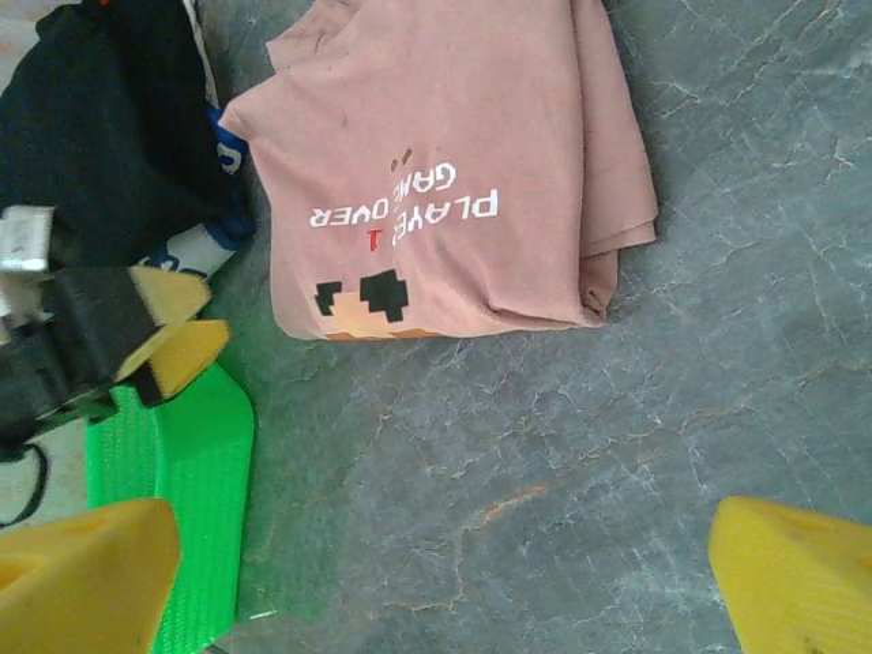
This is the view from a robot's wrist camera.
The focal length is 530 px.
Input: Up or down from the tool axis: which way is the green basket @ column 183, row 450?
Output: down
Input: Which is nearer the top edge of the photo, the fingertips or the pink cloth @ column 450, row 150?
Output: the pink cloth @ column 450, row 150
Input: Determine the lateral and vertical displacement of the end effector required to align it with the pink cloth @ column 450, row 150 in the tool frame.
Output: right: 0.4 cm; up: 3.4 cm
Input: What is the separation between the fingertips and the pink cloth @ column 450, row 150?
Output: 20.4 cm
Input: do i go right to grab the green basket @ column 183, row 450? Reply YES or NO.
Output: NO
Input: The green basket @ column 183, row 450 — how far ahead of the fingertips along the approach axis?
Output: 27.9 cm
